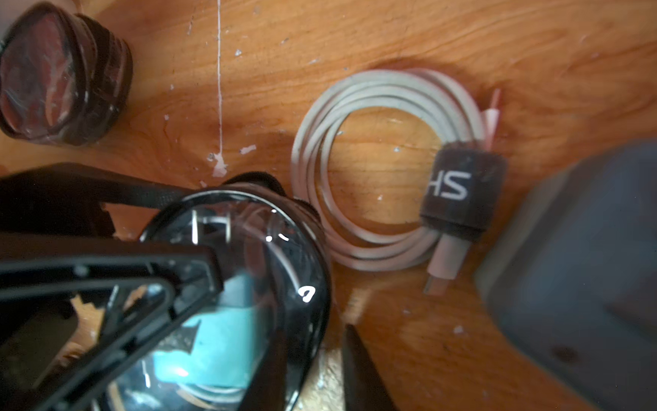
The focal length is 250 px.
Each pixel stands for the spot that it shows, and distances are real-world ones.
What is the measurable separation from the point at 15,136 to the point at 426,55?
10.66 inches

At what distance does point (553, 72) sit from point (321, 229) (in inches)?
3.66

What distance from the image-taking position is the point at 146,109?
0.546ft

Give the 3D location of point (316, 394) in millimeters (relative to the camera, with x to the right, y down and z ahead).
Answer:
(-5, 74, 110)

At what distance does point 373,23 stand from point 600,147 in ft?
0.292

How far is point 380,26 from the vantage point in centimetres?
10.7

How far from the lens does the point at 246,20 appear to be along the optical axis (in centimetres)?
13.6

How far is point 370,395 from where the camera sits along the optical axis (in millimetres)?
67

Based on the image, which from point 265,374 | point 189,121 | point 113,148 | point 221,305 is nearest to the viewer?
point 265,374

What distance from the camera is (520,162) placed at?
0.287 feet

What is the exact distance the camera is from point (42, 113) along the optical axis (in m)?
0.160

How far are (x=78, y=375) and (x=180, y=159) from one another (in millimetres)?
108

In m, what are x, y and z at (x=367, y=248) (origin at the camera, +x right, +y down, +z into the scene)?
(0.015, 0.016, 0.103)

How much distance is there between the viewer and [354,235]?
0.106 m

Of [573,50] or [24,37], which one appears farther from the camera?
[24,37]

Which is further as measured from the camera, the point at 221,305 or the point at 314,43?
the point at 314,43

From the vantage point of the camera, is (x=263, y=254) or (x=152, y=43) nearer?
(x=263, y=254)

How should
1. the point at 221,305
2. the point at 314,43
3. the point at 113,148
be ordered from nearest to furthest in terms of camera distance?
the point at 221,305 < the point at 314,43 < the point at 113,148

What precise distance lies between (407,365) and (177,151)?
0.522ft

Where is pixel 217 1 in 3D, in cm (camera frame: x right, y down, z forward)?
(-6.8, -11.5, 14.6)

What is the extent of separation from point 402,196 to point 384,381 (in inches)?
2.57

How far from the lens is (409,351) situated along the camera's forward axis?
0.097 m

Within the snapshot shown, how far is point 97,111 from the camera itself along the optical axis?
0.162 metres
